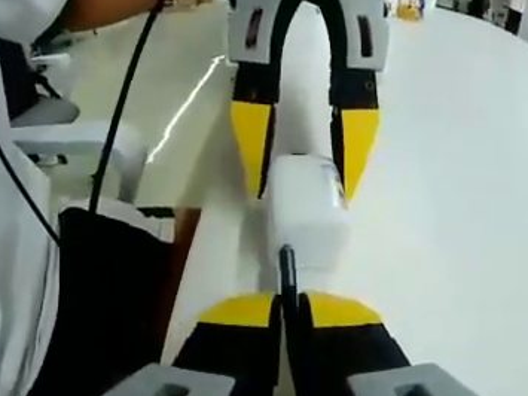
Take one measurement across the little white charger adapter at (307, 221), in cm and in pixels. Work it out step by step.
Physical size ≈ 3.7 cm
Endpoints: (268, 223), (347, 219)
Apparent size = √((347 − 268)² + (223 − 219)²) = 79 px
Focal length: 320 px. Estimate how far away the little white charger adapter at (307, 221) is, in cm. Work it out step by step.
Depth = focal length × physical size ÷ apparent size = 320 × 3.7 ÷ 79 = 15.0 cm
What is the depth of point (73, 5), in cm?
23.8
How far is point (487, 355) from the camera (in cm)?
10.4
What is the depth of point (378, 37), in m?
0.165
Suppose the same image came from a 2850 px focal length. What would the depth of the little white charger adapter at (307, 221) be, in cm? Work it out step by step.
Depth = focal length × physical size ÷ apparent size = 2850 × 3.7 ÷ 79 = 133.5 cm
